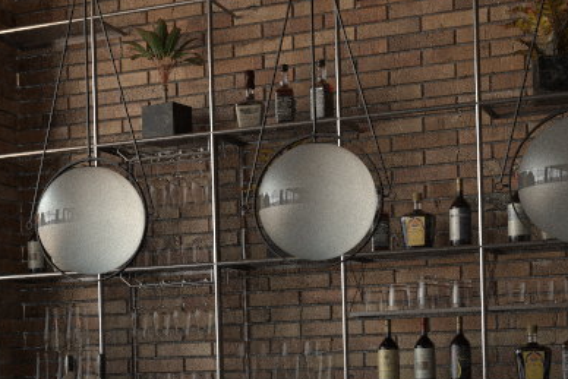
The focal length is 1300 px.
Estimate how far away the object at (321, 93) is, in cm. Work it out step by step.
Opposite edges: (322, 60), (322, 120)
True size ≈ 26.0 cm
Apparent size = 120 - 60 = 60 px
Distance = focal length * true size / apparent size = 1300 * 26.0 / 60 = 563.3 cm
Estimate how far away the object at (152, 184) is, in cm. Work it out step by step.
Opposite edges: (147, 162), (158, 216)
True size ≈ 25.5 cm
Apparent size = sqrt((158 - 147)^2 + (216 - 162)^2) = 55 px
Distance = focal length * true size / apparent size = 1300 * 25.5 / 55 = 602.7 cm
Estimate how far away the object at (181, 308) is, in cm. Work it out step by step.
Opposite edges: (188, 281), (180, 338)
True size ≈ 25.8 cm
Apparent size = sqrt((188 - 180)^2 + (338 - 281)^2) = 58 px
Distance = focal length * true size / apparent size = 1300 * 25.8 / 58 = 578.3 cm
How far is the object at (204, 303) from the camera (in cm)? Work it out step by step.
Opposite edges: (207, 276), (203, 333)
True size ≈ 25.1 cm
Apparent size = sqrt((207 - 203)^2 + (333 - 276)^2) = 57 px
Distance = focal length * true size / apparent size = 1300 * 25.1 / 57 = 572.5 cm
